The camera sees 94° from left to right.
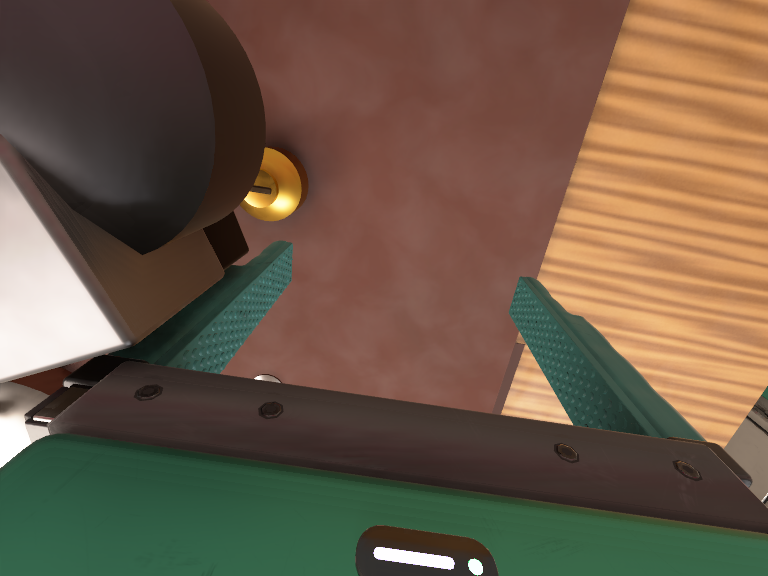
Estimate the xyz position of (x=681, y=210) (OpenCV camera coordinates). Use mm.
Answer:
(249, -65, 301)

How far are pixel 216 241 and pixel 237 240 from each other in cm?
1.5

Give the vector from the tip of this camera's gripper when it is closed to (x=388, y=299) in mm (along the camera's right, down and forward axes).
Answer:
(-7, 16, 136)

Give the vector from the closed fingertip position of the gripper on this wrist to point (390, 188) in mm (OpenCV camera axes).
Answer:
(-6, -78, 96)

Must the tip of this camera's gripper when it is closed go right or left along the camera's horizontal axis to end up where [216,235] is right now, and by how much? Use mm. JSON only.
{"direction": "left", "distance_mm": 73}

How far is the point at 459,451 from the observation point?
67 millimetres

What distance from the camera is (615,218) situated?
12.09 inches

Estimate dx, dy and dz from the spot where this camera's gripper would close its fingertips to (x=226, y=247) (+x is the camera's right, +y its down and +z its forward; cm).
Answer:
(-7.1, -1.0, -7.1)

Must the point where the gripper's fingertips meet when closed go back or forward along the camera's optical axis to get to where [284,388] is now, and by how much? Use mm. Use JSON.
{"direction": "back", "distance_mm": 131}

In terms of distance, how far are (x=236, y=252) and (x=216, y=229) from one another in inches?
0.52

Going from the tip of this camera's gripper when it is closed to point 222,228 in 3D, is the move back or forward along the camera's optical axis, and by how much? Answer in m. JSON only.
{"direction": "back", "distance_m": 0.071}

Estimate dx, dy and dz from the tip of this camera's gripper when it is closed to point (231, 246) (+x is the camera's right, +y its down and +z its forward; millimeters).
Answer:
(-71, -11, -67)

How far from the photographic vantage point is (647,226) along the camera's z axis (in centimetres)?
30.8

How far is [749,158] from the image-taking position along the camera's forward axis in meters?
0.283

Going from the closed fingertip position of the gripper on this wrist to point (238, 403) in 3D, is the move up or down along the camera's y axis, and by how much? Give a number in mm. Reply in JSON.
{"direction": "down", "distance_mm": 28}

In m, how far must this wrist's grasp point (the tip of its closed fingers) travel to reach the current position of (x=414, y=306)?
0.141

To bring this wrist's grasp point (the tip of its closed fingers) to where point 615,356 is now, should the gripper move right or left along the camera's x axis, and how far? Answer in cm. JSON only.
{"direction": "right", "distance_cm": 7.3}

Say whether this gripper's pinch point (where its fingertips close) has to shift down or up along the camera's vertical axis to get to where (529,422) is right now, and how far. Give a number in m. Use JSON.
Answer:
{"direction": "down", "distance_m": 0.034}

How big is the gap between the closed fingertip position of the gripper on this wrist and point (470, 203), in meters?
0.133
